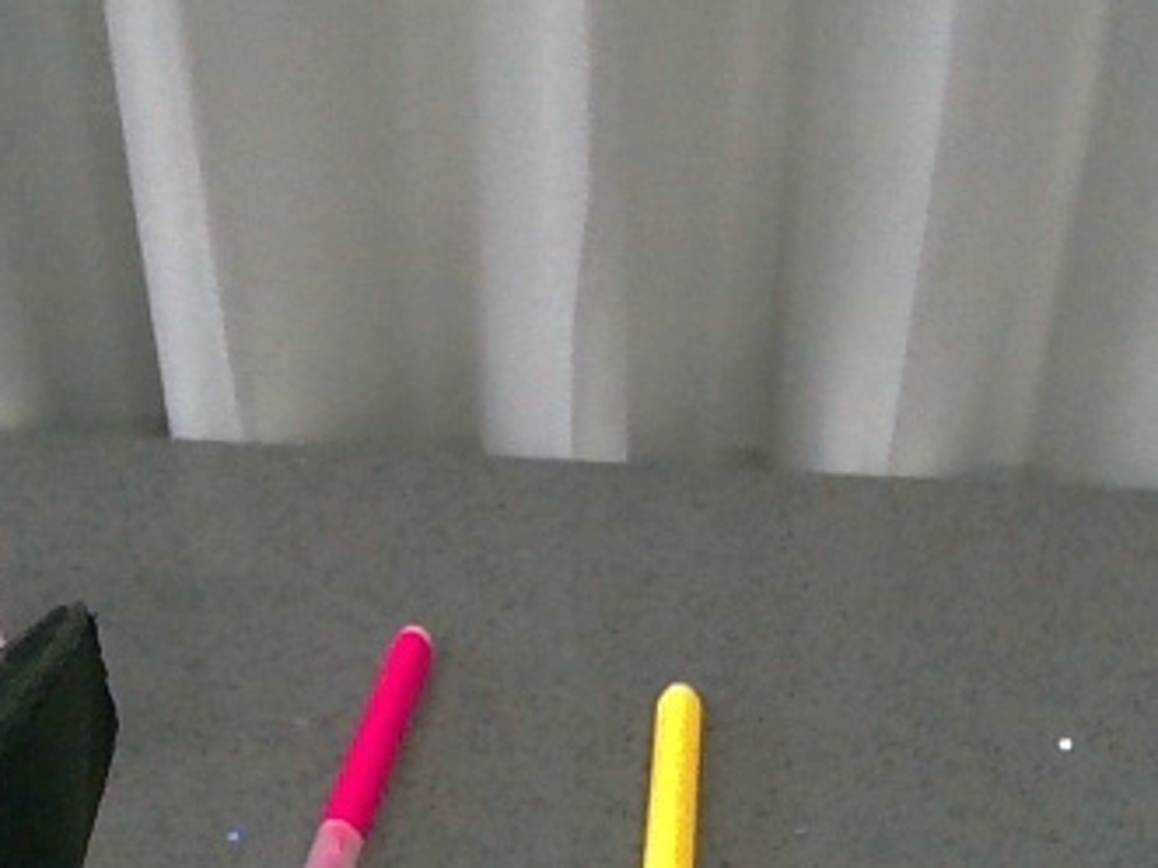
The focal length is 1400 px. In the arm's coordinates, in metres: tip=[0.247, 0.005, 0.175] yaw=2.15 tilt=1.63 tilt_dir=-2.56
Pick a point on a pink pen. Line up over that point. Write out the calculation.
Pink pen: pixel (362, 785)
Where the gripper would land: below the picture
Error right in the picture ≈ -0.077 m
Error up in the picture ≈ 0.263 m
Picture right, in the arm's axes = (cos(yaw), sin(yaw)) = (cos(2.15), sin(2.15)) = (-0.547, 0.837)
Picture up, in the arm's axes = (-sin(yaw), cos(yaw)) = (-0.837, -0.547)
Move = error right * picture right + error up * picture up = -0.077 * (-0.547, 0.837) + 0.263 * (-0.837, -0.547) = (-0.178, -0.208) m
Goal = tip + move = (0.247, 0.005) + (-0.178, -0.208) = (0.069, -0.203) m
Distance to move = sqrt((-0.178)^2 + (-0.208)^2) = 0.274 m
Lined up before the move (within 0.02 m)? 0.274 >= 0.02, so no
